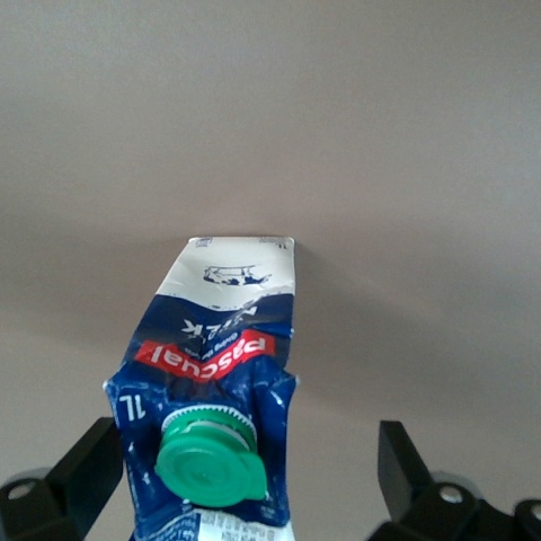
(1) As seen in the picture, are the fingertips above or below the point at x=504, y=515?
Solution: Above.
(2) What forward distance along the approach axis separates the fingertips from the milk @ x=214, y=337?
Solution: 2.1 centimeters.
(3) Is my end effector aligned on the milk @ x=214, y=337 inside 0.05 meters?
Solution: Yes.
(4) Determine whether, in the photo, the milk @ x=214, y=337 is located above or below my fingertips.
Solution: Above.
